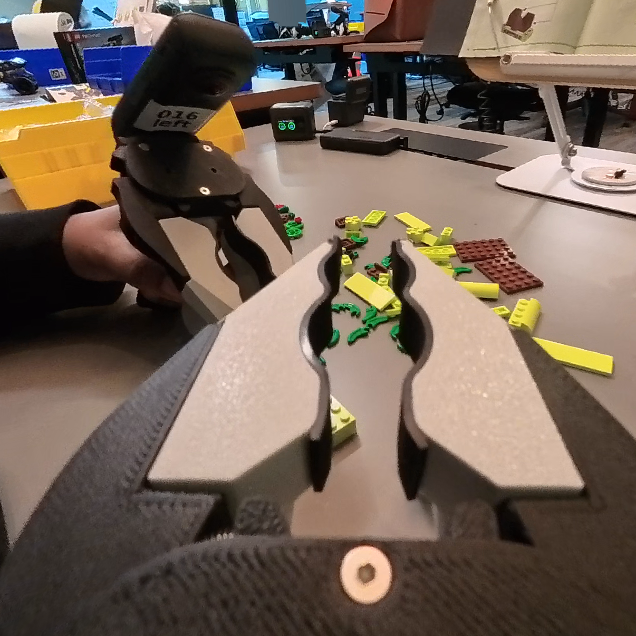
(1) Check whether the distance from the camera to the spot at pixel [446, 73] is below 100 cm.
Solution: no
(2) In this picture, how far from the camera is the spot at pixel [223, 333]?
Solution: 9.6 cm
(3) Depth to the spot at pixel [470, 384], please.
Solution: 7.8 cm
